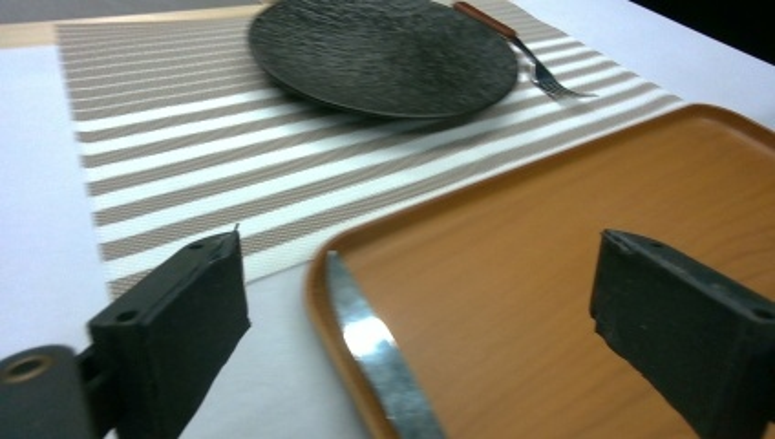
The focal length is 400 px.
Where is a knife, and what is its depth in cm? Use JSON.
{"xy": [370, 342], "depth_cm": 15.6}
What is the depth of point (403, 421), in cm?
13.8
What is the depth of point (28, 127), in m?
0.224
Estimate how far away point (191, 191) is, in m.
0.207
